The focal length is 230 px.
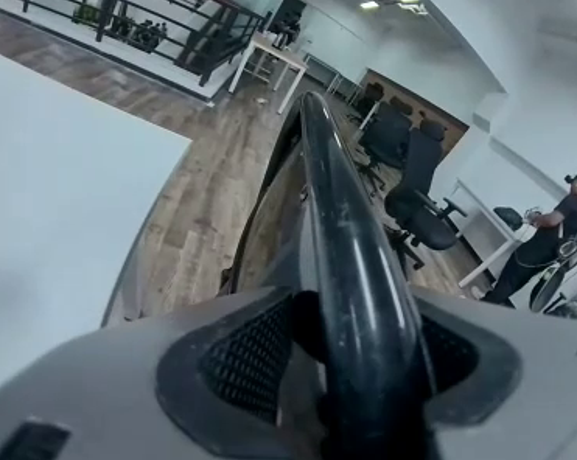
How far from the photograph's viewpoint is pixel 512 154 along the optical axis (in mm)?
2198

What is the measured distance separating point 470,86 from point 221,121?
4.05 m

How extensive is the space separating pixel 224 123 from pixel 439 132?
6.332ft

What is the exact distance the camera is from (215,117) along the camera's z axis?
2069 millimetres

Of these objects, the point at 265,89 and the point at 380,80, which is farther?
the point at 380,80

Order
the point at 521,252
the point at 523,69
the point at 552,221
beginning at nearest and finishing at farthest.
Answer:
1. the point at 552,221
2. the point at 521,252
3. the point at 523,69

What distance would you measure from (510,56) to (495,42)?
1.247 ft

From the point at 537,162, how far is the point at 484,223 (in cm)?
109.3

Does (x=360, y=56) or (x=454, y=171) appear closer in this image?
(x=454, y=171)

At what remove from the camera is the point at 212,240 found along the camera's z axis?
4.086ft

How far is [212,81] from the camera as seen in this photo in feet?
7.84

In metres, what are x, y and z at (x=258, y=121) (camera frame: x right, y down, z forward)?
(-0.362, -1.177, 2.450)

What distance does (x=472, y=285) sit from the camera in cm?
217.4

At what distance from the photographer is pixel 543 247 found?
129.0 cm

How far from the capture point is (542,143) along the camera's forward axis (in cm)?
175.6

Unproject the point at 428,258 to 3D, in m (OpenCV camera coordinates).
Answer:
(1.378, 0.347, 2.156)

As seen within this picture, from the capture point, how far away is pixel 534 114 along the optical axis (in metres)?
1.79

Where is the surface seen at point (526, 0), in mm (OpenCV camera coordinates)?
(2849, -2648, 1041)

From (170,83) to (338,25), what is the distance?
13.506 ft

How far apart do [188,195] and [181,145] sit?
40.91 inches

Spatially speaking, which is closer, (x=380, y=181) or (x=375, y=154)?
(x=375, y=154)

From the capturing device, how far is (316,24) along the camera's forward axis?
3807mm

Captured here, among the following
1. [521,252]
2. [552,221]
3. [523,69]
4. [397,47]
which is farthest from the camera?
[397,47]
